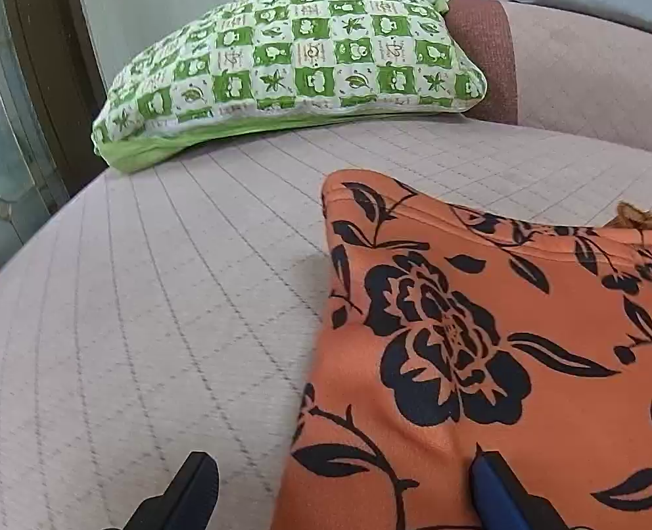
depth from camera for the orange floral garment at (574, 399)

Maybe 12.6 cm.

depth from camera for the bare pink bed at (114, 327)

Maybe 23.2 cm.

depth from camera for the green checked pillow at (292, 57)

Maybe 43.2 cm.

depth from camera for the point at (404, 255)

Maybe 16.7 cm.

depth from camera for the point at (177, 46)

Maybe 44.9 cm.

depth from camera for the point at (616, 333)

Maybe 15.1 cm.

